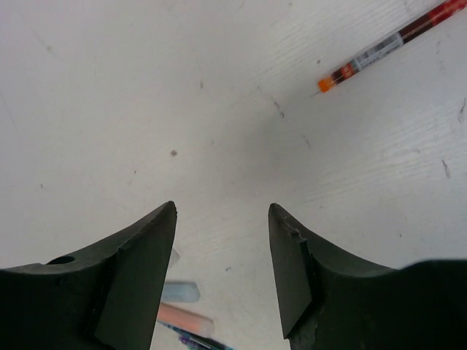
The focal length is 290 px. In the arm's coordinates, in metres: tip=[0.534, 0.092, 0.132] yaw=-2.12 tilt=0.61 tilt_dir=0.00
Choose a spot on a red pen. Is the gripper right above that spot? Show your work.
Red pen: at (441, 12)
Where the gripper would land: (272, 153)
Gap right in the picture ~ 0.102 m
Gap up in the picture ~ 0.102 m
Picture right, in the arm's axes = (cos(yaw), sin(yaw)) = (cos(-2.12), sin(-2.12)) = (-0.522, -0.853)
Picture up, in the arm's axes = (-sin(yaw), cos(yaw)) = (0.853, -0.522)
Move = gap right * picture right + gap up * picture up = 0.102 * (-0.522, -0.853) + 0.102 * (0.853, -0.522) = (0.034, -0.140) m
New position = tip + move = (0.534, 0.092) + (0.034, -0.140) = (0.568, -0.048) m
Distance to move = sqrt(0.034**2 + (-0.140)**2) = 0.144 m
Lined up (within 0.02 m)? 0.144 >= 0.02, so no
